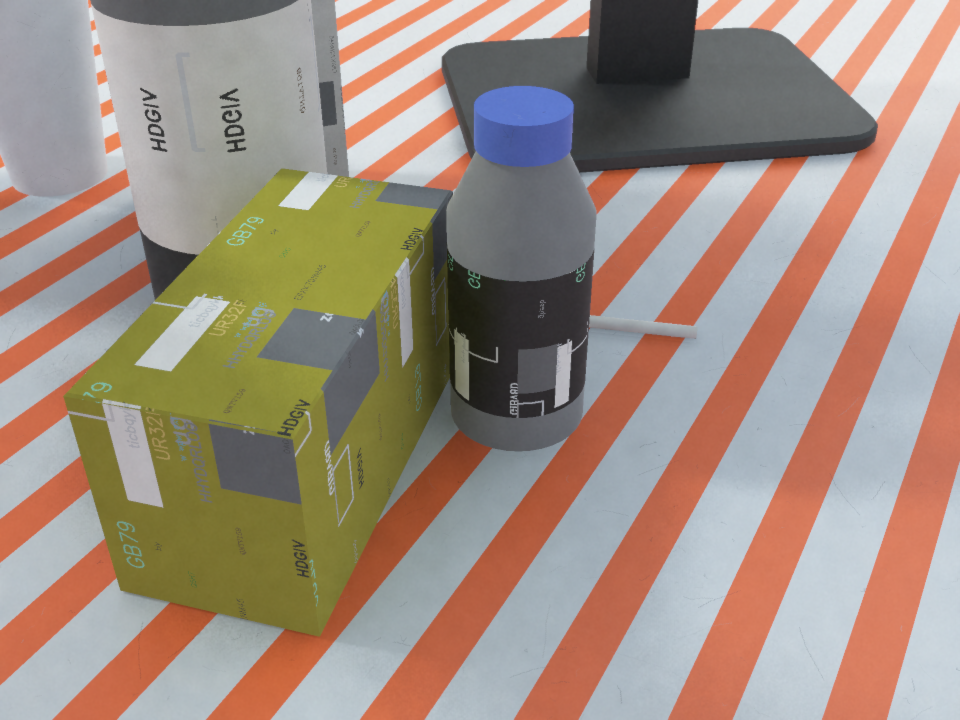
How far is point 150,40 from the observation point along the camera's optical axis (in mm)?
356

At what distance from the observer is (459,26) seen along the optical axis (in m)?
0.721

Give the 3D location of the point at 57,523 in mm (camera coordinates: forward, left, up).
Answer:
(346, 136, -53)

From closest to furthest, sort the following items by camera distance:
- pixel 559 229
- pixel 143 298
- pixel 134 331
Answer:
pixel 134 331
pixel 559 229
pixel 143 298

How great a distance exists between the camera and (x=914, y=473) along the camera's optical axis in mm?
365

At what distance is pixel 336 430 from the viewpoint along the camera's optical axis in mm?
294

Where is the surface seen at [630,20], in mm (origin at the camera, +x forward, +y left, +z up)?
(596, -83, 188)

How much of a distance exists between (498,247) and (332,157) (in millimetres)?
179

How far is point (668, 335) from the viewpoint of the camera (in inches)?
16.87

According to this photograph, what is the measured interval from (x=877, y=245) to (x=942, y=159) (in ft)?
0.348

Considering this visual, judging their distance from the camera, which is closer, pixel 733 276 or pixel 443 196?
pixel 443 196

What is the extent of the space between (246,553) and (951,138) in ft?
1.504

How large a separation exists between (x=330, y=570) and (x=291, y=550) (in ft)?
0.073

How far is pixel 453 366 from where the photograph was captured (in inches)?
14.62

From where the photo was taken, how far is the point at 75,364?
0.416 metres

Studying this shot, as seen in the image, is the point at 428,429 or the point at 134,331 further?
the point at 428,429

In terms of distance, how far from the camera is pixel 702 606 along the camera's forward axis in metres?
0.318

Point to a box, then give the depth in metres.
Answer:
(271, 399), 0.276 metres
